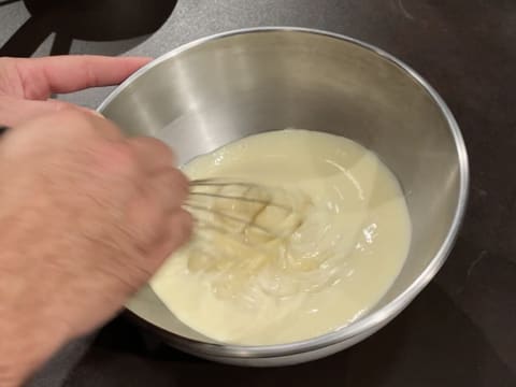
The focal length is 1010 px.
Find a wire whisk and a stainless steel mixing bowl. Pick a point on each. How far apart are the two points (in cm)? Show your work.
Wire whisk: at (245, 210), depth ≈ 64.3 cm
Stainless steel mixing bowl: at (302, 99), depth ≈ 68.2 cm
Offset in the image plane ≈ 8.3 cm
Depth offset = 68.2 - 64.3 = 3.9 cm
Distance = √(offset in the image plane² + depth offset²) = √(8.3² + 3.9²) = 9.2 cm
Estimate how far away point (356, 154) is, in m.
0.677
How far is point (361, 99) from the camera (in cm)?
65.6
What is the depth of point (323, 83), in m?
0.664
